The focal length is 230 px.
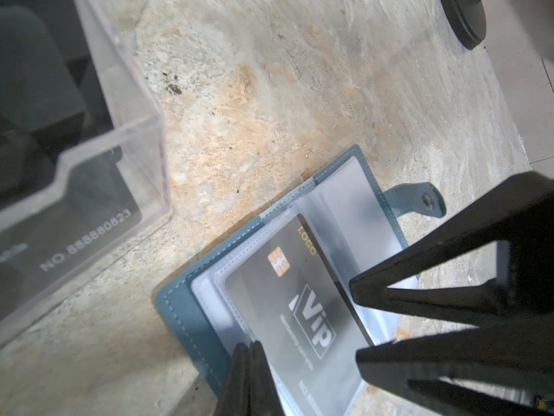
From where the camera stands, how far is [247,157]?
0.404 ft

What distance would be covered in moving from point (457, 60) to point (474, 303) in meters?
0.372

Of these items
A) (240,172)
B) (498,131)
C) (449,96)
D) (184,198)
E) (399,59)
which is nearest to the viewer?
(184,198)

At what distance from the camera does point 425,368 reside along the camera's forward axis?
0.256ft

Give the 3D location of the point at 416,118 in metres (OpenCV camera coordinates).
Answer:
(0.134, -0.081, 0.254)

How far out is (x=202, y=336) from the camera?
0.086 meters

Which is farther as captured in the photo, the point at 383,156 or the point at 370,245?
the point at 383,156

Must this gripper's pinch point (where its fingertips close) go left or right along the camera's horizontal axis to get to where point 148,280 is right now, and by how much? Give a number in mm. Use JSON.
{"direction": "left", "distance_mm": 37}

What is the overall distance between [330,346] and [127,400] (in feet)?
0.291

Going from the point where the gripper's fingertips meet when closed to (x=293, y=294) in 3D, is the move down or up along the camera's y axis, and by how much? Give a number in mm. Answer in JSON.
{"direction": "up", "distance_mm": 18}

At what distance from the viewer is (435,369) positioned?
0.250 ft

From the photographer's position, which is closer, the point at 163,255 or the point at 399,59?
the point at 163,255

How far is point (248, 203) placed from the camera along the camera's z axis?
0.117 m

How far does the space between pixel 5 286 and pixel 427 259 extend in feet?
0.466

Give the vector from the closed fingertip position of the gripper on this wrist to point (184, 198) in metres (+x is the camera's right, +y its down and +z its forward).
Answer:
(-0.028, -0.060, 0.008)

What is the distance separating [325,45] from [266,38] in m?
0.059

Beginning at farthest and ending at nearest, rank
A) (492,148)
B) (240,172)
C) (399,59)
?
(492,148) → (399,59) → (240,172)

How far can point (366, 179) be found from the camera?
0.167m

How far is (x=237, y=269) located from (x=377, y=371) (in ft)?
0.207

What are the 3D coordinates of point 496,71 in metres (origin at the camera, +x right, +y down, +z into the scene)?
(0.378, -0.221, 0.478)

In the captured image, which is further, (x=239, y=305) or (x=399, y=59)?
(x=399, y=59)

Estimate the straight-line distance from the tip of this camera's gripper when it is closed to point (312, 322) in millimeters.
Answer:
37

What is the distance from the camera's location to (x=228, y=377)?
0.069m

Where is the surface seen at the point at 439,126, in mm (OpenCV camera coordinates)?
(174, -82, 283)

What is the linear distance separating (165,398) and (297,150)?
130 mm

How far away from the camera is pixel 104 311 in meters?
0.073

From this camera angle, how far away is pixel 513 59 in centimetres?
50.7
